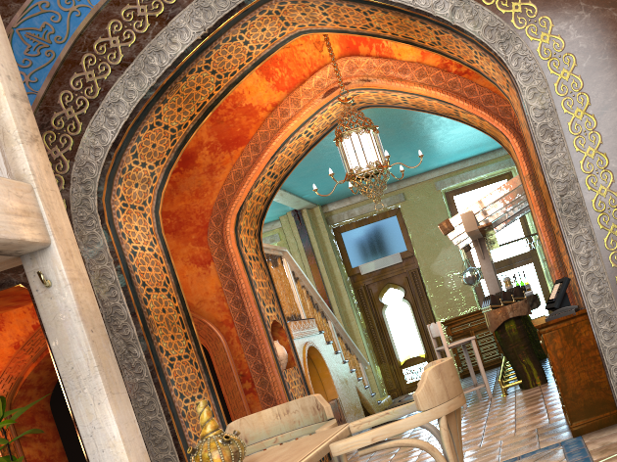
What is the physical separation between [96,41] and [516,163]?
17.6ft

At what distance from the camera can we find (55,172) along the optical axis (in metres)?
7.86

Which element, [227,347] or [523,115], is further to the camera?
[227,347]

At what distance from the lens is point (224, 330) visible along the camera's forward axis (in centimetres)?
1079

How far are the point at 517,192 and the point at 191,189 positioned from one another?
469 cm

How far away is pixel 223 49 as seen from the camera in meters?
8.00

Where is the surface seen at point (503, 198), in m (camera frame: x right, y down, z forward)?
(2.89, -0.54, 12.59)

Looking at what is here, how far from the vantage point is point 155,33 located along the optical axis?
775 cm

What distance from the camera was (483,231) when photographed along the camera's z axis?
11603 mm

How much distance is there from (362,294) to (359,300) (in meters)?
0.16

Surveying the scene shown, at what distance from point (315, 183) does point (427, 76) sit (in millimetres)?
5928

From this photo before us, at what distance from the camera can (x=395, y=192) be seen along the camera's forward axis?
720 inches

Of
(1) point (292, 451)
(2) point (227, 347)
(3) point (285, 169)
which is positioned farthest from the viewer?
(3) point (285, 169)

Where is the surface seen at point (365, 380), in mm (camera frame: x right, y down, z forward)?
(1061, 2775, 15785)

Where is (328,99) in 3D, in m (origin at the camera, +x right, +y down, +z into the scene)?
(0.24, -1.58, 10.65)

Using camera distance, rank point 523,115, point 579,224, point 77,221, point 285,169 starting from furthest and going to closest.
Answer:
point 285,169 > point 77,221 > point 523,115 > point 579,224

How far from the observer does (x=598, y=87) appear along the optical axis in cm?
684

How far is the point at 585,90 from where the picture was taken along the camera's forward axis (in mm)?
6869

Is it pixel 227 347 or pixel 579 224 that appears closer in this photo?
pixel 579 224

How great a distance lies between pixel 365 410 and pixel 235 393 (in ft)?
17.3

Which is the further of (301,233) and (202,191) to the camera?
(301,233)

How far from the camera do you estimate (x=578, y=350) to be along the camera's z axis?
6794mm

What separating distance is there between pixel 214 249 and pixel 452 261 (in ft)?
26.7
